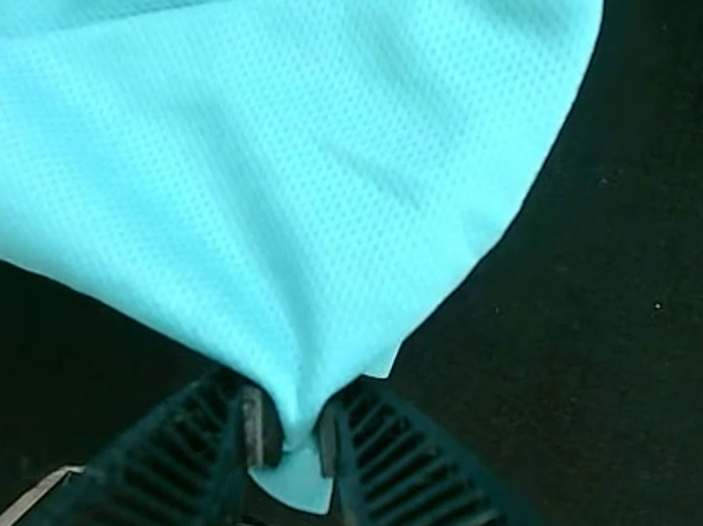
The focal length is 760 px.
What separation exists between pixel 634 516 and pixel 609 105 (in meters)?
0.133

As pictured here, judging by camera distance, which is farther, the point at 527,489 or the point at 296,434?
the point at 527,489

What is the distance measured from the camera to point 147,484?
0.097m

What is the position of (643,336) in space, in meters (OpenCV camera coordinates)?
(0.082, 0.021, 0.220)

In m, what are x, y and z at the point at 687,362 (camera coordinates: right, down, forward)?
(0.095, 0.028, 0.223)

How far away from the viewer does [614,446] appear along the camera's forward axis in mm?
235

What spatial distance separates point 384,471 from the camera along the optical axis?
0.102 meters

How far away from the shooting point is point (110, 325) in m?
0.218

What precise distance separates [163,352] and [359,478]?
0.436ft

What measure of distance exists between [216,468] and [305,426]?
0.025m

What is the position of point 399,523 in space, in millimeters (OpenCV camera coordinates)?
(6, 31, 92)

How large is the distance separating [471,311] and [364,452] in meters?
0.115

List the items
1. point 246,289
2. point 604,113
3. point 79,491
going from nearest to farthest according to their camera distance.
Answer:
point 79,491 → point 246,289 → point 604,113

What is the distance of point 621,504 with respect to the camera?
245mm

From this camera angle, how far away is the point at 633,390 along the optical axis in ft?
0.746

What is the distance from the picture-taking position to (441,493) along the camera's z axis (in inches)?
3.79

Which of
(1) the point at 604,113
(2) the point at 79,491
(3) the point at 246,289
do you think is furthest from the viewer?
(1) the point at 604,113

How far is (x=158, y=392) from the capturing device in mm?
228

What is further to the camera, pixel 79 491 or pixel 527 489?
pixel 527 489

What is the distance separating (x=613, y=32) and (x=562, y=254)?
0.058 meters

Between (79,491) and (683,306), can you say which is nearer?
(79,491)

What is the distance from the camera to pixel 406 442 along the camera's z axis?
108mm
